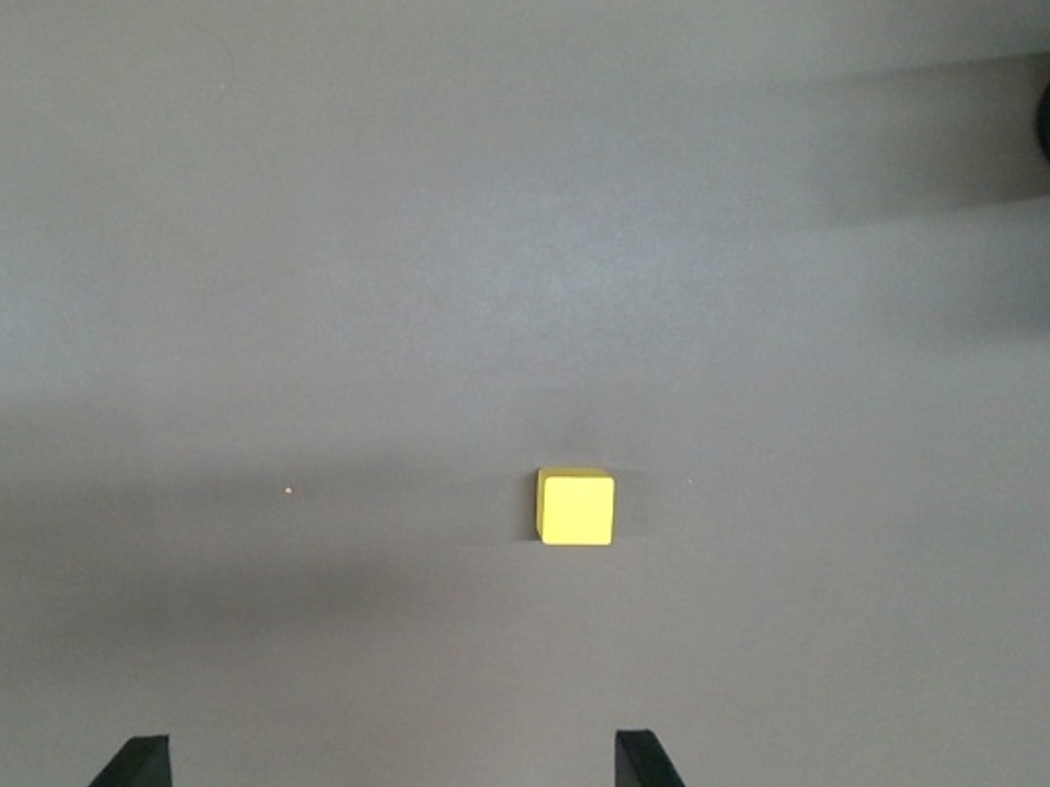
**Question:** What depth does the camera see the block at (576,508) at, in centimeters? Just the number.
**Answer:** 54.9

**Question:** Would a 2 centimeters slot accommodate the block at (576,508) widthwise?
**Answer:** No

